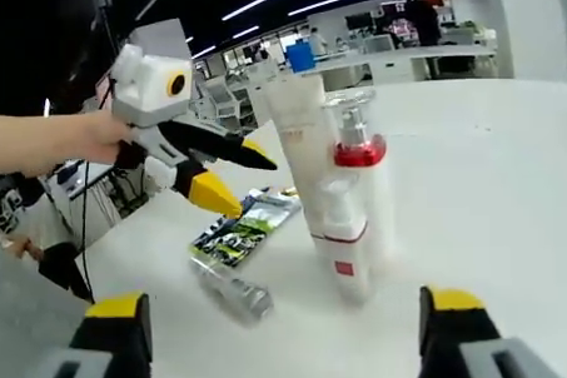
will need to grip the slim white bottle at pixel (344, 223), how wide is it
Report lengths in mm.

about 29 mm

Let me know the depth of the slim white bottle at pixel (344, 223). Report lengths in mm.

about 172 mm

